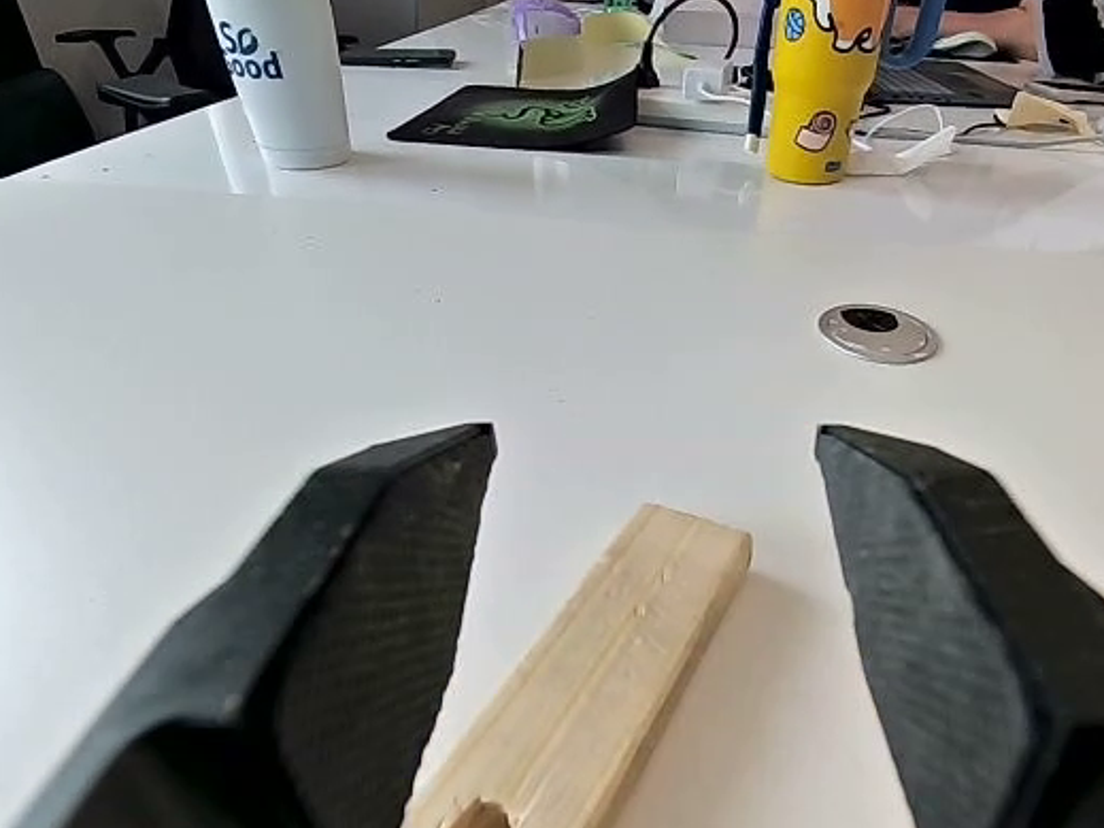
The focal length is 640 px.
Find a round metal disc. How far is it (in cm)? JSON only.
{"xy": [877, 333], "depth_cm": 32.2}
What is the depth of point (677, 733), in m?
0.16
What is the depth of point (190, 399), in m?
0.26
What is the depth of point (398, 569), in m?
0.07
